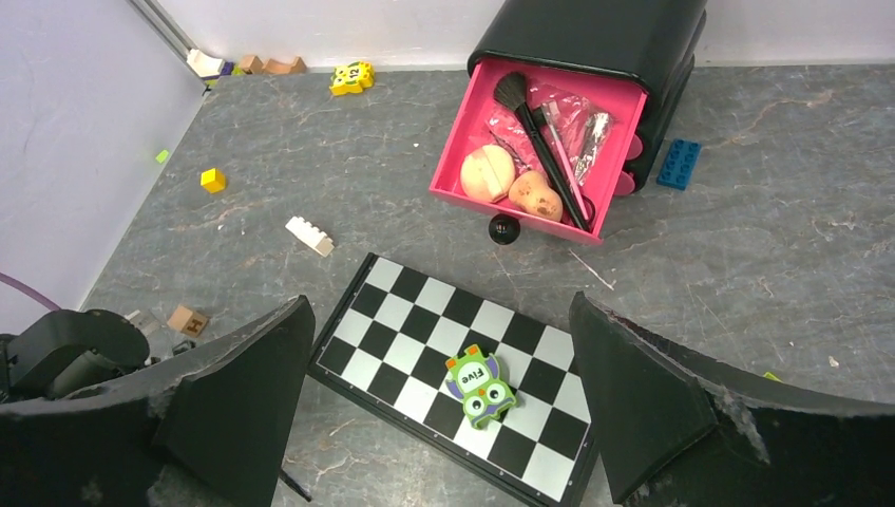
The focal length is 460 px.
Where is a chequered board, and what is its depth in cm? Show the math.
Pixel: (405, 321)
Endpoints: (434, 445), (512, 311)
Size in the image = √((512 − 434)² + (445 − 311)²) = 155 px
True size ≈ 15.3 cm
Depth = focal length × true size ÷ size in the image = 460 × 15.3 ÷ 155 = 45.4 cm
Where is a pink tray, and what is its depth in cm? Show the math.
Pixel: (616, 95)
Endpoints: (457, 115), (621, 168)
Size in the image = √((621 − 457)² + (168 − 115)²) = 172 px
True size ≈ 17.0 cm
Depth = focal length × true size ÷ size in the image = 460 × 17.0 ÷ 172 = 45.5 cm
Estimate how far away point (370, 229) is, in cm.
61.8
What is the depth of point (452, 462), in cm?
46.1
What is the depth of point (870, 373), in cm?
40.4
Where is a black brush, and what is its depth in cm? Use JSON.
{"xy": [511, 90], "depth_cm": 46.7}
